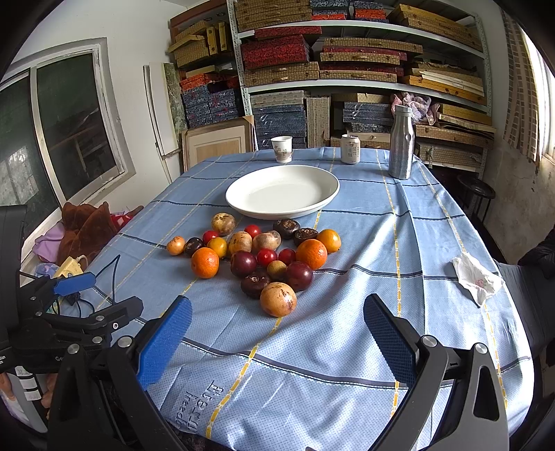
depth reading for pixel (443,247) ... 30 centimeters
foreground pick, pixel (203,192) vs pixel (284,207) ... pixel (284,207)
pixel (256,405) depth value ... 15 centimeters
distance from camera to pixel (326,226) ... 39 centimeters
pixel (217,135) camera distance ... 146 centimeters
